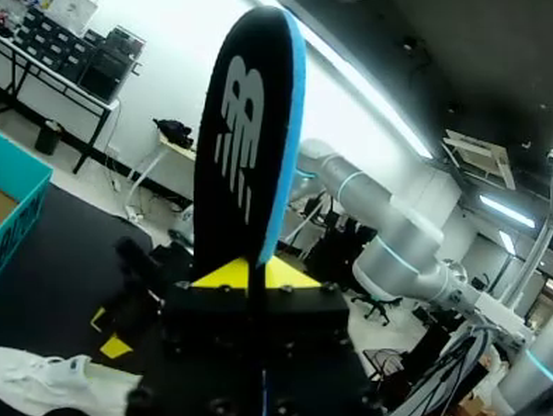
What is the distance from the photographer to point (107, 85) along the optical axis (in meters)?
2.291

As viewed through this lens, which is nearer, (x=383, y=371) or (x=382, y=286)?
(x=382, y=286)

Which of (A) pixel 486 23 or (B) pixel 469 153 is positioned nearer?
(A) pixel 486 23

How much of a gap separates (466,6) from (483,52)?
72.7 cm

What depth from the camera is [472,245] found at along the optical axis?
576.0 cm

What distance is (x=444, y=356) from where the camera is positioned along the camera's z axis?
70.6 cm

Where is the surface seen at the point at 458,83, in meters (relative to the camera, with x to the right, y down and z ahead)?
(2.770, -1.685, 3.525)

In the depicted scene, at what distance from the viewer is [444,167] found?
15.427 feet

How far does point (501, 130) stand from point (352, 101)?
2401 mm

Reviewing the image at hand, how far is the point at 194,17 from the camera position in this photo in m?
2.675

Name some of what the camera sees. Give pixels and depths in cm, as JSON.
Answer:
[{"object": "insole", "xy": [250, 144], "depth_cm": 11.6}]

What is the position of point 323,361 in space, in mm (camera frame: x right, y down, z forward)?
(14, 44, 76)

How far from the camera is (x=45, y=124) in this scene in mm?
2122

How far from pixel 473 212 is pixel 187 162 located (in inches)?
233.75

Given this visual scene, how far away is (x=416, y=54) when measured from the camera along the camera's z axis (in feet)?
11.393

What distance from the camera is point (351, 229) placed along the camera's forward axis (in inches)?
103.70

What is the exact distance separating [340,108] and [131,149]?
2.749 metres
